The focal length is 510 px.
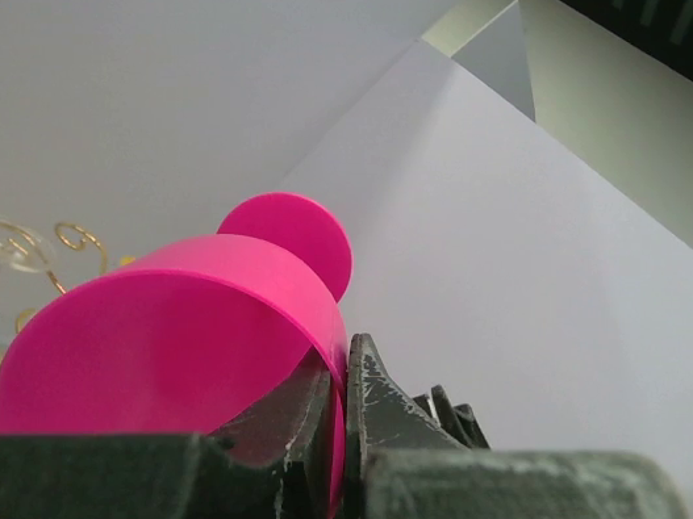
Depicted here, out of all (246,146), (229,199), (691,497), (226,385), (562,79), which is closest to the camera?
(226,385)

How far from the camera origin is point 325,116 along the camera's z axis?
1028 millimetres

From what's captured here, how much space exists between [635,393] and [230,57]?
0.828 m

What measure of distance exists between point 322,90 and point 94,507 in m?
0.999

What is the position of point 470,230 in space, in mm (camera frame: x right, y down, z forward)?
(227, -53, 929)

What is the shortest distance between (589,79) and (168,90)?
2.017 meters

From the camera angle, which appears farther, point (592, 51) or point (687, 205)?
point (592, 51)

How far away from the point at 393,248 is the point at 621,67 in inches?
72.09

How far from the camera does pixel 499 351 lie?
0.866 metres

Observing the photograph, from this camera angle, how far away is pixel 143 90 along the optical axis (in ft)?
2.423

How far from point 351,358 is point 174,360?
7.4 cm

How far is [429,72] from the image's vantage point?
1010 millimetres

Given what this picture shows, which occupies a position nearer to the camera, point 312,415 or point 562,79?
point 312,415

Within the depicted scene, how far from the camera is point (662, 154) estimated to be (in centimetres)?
201.5

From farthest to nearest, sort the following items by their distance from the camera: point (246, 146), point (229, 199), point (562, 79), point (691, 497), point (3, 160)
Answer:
point (562, 79) → point (229, 199) → point (246, 146) → point (691, 497) → point (3, 160)

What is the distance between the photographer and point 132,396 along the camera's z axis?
15.8 cm

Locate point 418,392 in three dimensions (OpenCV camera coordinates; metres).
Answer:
(0.127, 0.232, 0.889)

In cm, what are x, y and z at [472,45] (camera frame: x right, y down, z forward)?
(28.2, -47.8, 112.1)

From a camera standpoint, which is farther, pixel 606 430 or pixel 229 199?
pixel 229 199

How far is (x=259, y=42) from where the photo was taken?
2.640ft

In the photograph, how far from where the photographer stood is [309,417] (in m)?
0.086

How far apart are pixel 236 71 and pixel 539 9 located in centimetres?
205.9

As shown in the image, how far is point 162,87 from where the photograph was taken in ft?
2.471
